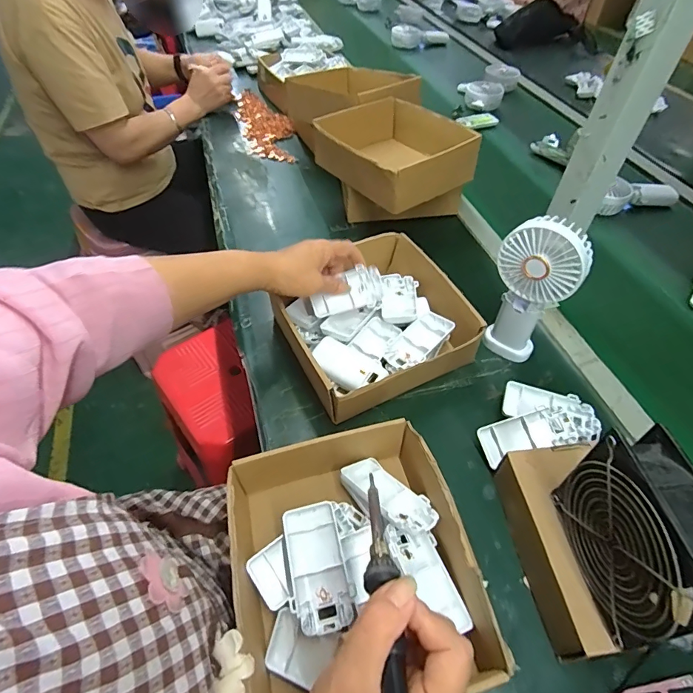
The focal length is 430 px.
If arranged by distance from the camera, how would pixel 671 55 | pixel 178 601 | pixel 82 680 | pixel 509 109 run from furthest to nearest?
pixel 509 109, pixel 671 55, pixel 178 601, pixel 82 680

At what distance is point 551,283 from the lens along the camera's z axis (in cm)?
44.8

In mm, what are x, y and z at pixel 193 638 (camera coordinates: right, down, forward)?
(-92, 175, 255)

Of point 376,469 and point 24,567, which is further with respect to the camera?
point 376,469

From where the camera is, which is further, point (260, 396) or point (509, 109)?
point (509, 109)

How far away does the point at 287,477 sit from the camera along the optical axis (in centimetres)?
43.2

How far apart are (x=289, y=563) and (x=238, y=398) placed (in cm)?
51.2

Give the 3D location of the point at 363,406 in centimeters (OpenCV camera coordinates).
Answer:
(1.9, 6.7, 47.7)

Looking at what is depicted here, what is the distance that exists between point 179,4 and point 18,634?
6.275ft

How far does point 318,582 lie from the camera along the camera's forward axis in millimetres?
355

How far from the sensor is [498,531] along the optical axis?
0.42m

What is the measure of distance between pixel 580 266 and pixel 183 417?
0.70m

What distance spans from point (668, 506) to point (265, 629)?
315 millimetres

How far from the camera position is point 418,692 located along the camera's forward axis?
215mm

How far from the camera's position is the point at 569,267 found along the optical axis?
426mm

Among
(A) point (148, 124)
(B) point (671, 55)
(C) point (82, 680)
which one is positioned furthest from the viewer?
(A) point (148, 124)

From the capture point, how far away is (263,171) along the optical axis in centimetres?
84.9

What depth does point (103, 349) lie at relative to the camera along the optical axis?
38.5 centimetres

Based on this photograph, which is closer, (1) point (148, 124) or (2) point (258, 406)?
(2) point (258, 406)

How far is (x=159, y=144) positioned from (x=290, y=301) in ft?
2.12

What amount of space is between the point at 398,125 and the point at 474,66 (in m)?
0.85

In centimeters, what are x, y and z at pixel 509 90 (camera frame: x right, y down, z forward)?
(43.3, -67.8, 112.9)

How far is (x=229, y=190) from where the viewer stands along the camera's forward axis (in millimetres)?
805
